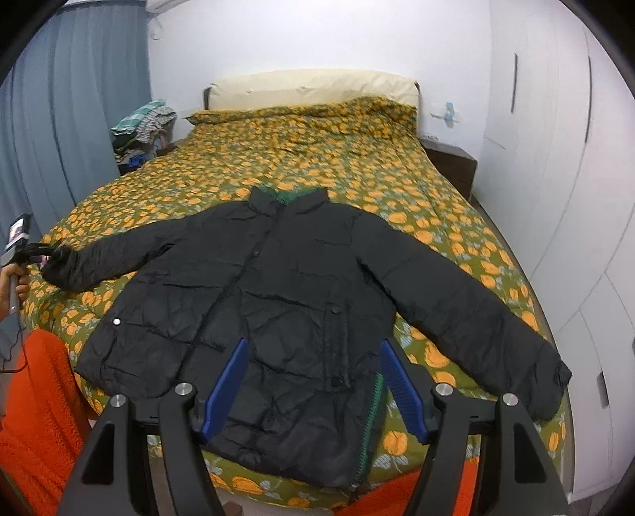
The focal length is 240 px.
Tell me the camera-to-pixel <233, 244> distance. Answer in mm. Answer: 504 mm
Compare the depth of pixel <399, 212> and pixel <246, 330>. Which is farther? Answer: Pixel <399, 212>
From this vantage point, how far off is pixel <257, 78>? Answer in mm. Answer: 1330 mm
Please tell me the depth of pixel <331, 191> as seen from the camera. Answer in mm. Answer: 740 mm
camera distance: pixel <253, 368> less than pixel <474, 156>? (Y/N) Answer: Y
